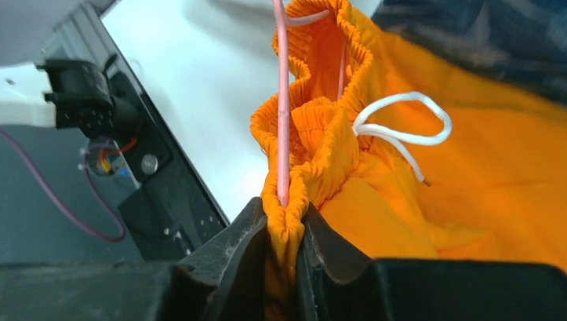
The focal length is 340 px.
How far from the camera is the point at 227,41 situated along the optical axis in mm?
538

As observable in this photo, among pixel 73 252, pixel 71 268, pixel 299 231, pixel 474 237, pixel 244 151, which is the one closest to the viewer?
pixel 71 268

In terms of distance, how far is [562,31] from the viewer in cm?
23.1

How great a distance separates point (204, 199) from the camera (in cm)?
49.6

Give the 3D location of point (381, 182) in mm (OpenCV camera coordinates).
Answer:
(61, 14, 210)

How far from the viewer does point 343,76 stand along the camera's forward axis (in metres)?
0.217

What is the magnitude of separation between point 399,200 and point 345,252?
0.476 ft

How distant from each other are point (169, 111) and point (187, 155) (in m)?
0.083

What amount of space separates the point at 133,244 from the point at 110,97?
0.732ft

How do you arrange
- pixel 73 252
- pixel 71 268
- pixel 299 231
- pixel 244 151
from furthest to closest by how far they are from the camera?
pixel 73 252 > pixel 244 151 > pixel 299 231 > pixel 71 268

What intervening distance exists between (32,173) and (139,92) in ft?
0.860

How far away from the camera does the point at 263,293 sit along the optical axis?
10.2 cm

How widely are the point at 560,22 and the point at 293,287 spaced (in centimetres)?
25.8

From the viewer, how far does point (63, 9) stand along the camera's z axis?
64.5 centimetres

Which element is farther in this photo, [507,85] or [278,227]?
[507,85]

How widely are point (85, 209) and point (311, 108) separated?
0.532 metres

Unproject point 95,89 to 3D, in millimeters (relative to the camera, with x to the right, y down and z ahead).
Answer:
(-245, -92, 441)

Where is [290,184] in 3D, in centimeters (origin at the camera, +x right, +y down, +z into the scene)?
(0.3, 0.9, 12.8)

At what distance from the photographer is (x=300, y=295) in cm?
9.0

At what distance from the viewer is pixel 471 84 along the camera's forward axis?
0.365 m

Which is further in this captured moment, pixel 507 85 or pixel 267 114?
pixel 507 85

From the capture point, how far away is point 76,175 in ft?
1.910
